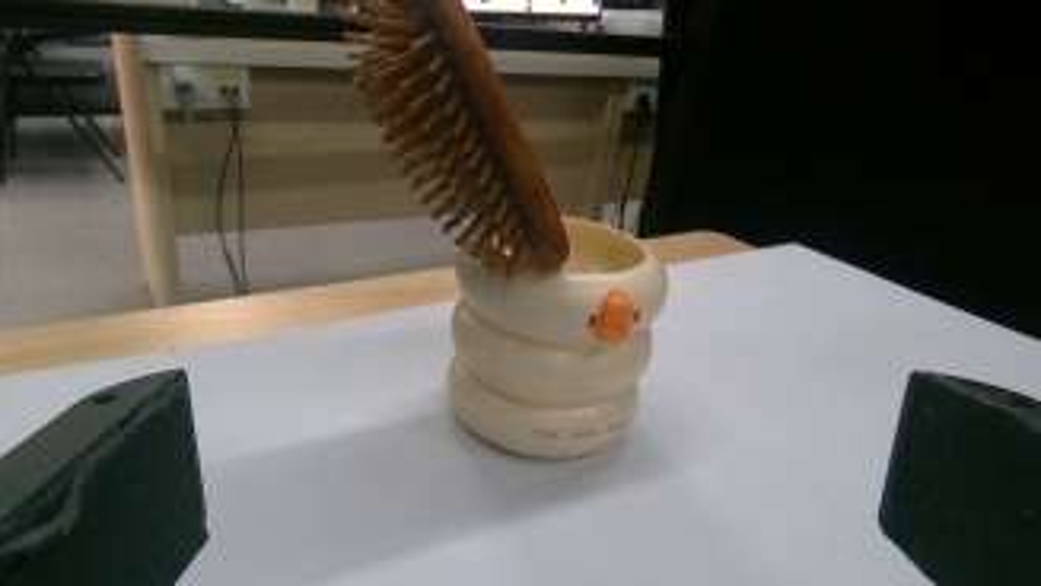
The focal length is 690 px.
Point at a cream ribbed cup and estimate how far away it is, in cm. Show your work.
Pixel: (555, 371)
Edges: (452, 330), (649, 343)
Apparent size = sqrt((649 - 452)^2 + (343 - 330)^2) = 197 px
Physical size: about 9.6 cm
Distance = focal length * physical size / apparent size = 690 * 9.6 / 197 = 33.6 cm
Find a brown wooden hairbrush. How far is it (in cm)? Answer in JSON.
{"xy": [460, 122], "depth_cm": 25.4}
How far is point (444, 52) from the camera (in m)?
0.241
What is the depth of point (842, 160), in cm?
115.3
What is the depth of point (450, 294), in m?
0.560
